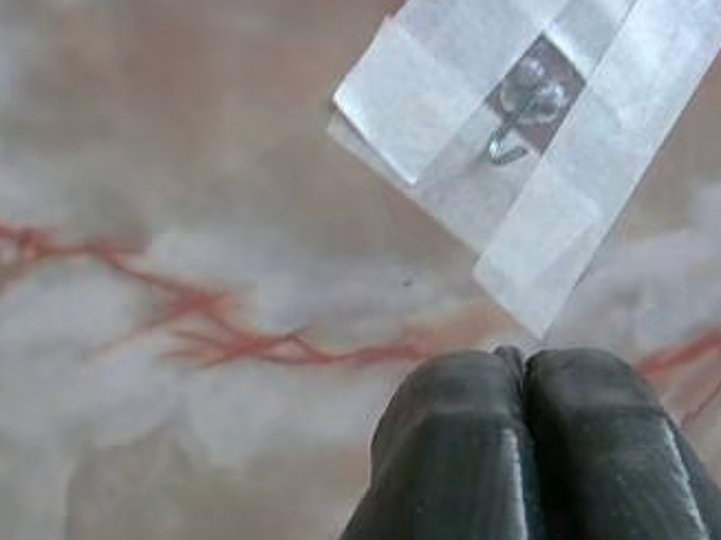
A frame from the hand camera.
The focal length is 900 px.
Measured in 3D, the distance from pixel (217, 435) to the bare hook at (530, 104) is 0.12 metres.
The actual distance between pixel (91, 296) and pixel (142, 131) is close to 0.04 metres.
From the lens, the bare hook at (530, 104) is about 0.24 metres away.
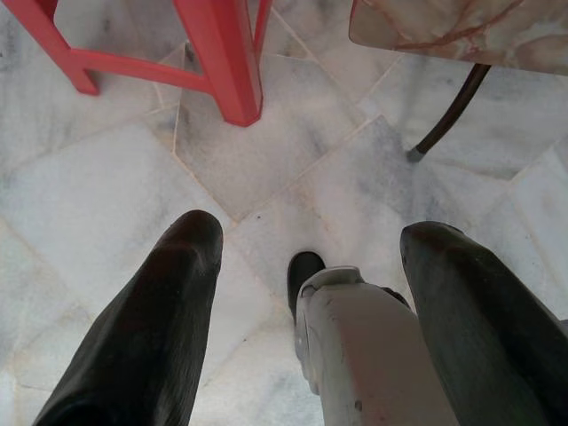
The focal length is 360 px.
Measured in 3D, the distance from pixel (495, 220) to the marble floor at (107, 196) is 0.71 metres.
The actual distance between pixel (18, 286) and pixel (422, 131) is close to 0.77 metres.
From the lens, the marble floor at (107, 196) is about 0.64 metres away.
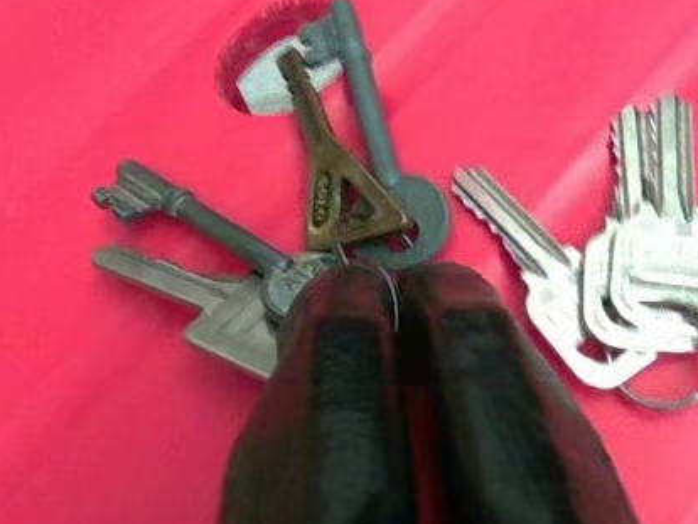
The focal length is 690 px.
Measured in 3D, the distance from the silver keys at (644, 280) to pixel (128, 452) is 0.09 metres.
The actual distance between pixel (21, 165) and pixel (595, 447) is close to 0.12 metres.
From the lens, the silver keys at (644, 280) is about 0.10 metres away.
